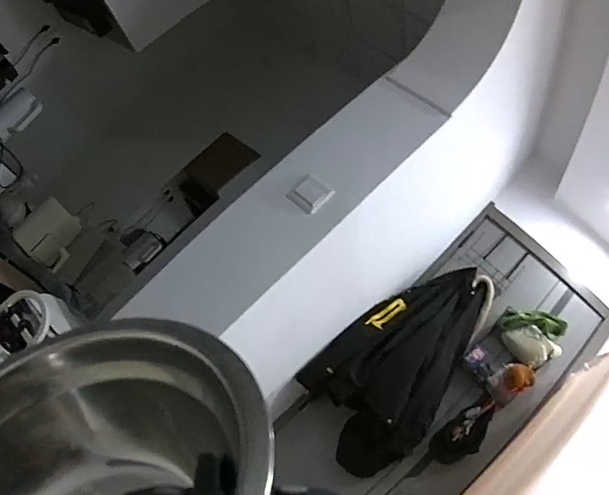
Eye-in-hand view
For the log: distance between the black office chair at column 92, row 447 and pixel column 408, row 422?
There isn't a black office chair in this view.
